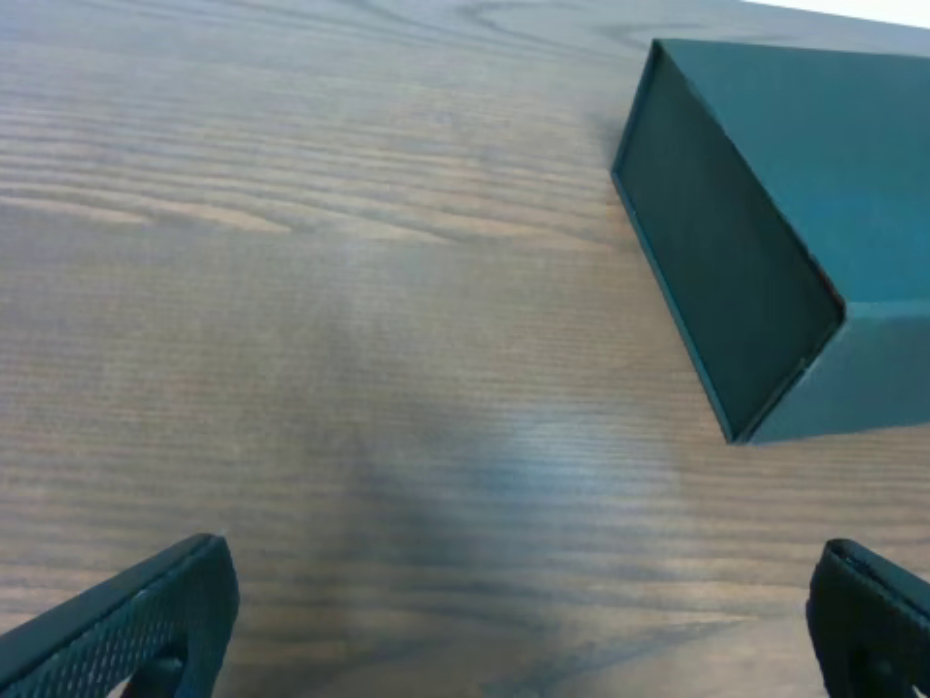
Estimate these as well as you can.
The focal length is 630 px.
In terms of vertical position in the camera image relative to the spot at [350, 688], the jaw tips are further up.
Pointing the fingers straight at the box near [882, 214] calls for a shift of 13 cm right and 2 cm up.
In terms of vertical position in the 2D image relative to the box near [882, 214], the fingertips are further down.
